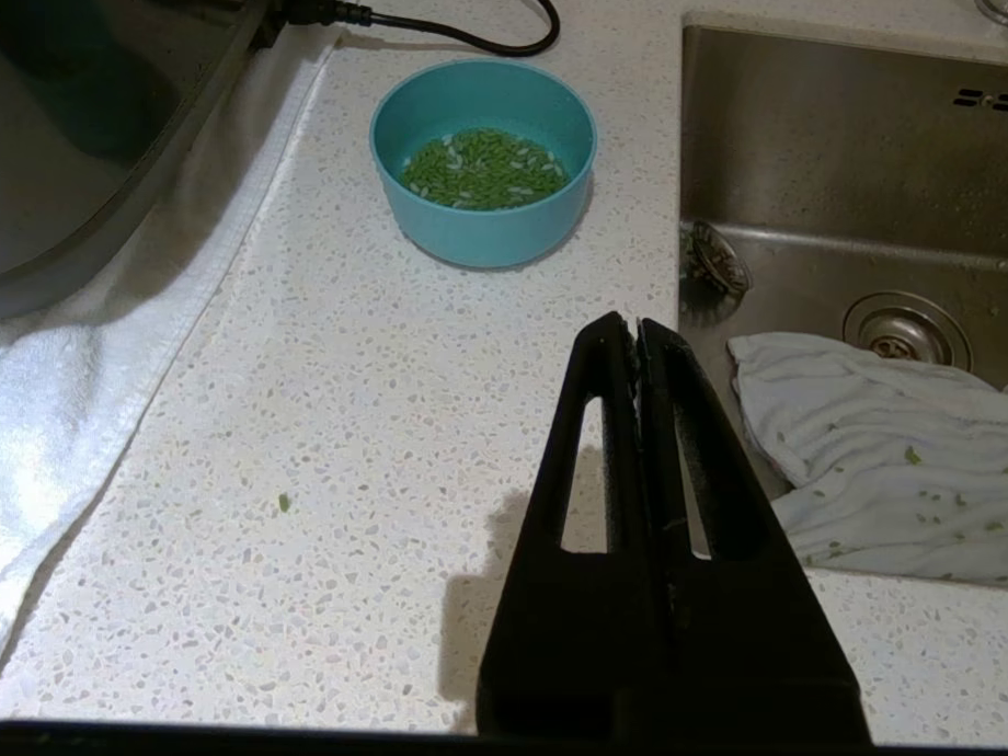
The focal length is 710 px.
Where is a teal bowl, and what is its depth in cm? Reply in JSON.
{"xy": [481, 92], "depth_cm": 37.4}
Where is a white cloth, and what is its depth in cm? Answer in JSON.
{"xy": [969, 483], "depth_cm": 51.9}
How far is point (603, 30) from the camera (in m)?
0.459
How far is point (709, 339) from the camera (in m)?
0.577
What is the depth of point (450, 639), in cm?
25.9
